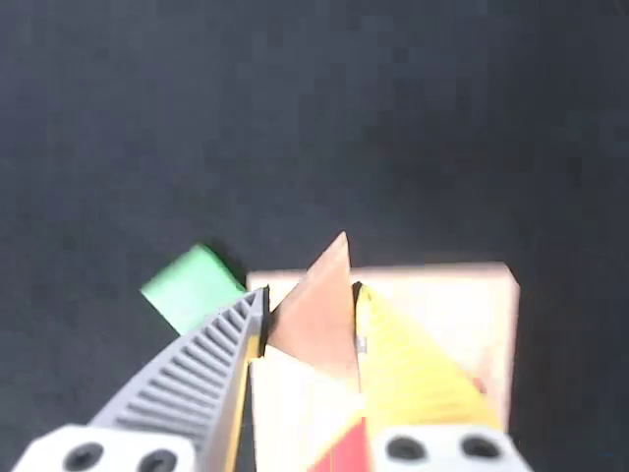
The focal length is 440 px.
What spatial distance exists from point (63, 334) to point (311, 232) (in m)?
0.131

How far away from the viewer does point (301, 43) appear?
0.204 m

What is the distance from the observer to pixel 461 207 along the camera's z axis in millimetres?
214

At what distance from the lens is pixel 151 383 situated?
8.9 cm

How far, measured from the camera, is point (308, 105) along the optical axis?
20.7cm

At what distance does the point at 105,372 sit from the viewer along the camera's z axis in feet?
0.727

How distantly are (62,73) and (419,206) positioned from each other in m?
0.176

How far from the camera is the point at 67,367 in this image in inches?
8.70

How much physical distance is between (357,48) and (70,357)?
20.3 cm

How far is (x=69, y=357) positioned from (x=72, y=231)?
0.206ft

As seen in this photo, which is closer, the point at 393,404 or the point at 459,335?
the point at 393,404

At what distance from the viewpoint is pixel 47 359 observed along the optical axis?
0.722 ft

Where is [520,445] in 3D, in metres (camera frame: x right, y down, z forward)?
(0.108, 0.109, 0.234)

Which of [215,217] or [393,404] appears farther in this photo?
[215,217]

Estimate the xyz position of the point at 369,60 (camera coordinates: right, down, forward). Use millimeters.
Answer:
(26, -82, 205)

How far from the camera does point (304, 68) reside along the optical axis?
0.673ft
